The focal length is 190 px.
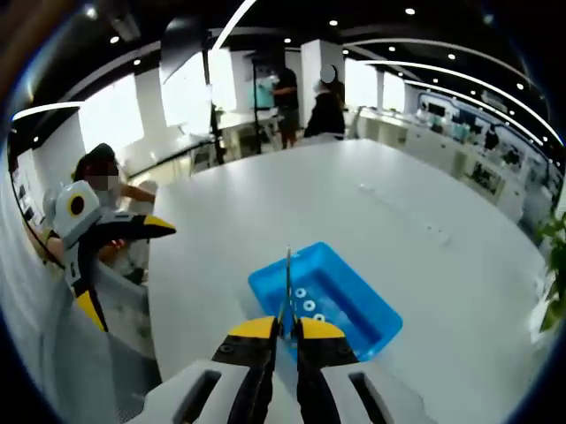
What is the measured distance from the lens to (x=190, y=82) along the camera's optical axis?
2538 mm

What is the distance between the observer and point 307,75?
279.5 centimetres

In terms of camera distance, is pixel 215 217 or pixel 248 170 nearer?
pixel 215 217

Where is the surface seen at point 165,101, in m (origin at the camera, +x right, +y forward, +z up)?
(-2.375, 2.540, 2.511)

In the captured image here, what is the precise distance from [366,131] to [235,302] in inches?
125.37

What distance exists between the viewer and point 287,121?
2.141 m

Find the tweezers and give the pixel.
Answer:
[287, 279]

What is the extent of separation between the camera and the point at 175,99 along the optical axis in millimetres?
2620

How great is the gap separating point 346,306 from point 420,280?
154mm

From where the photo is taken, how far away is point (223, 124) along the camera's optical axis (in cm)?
188.1

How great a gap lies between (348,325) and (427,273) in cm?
19.1

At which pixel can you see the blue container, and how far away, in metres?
(342, 291), 0.254 metres

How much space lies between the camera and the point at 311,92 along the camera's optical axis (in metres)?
2.942

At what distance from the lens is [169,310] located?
0.794 feet

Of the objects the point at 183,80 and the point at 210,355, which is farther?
the point at 183,80

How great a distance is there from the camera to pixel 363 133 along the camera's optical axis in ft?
8.552

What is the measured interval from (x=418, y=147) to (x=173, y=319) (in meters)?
2.768

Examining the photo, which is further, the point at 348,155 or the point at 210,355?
the point at 348,155

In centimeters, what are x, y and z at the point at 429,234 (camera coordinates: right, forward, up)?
(33.7, 34.1, -1.8)
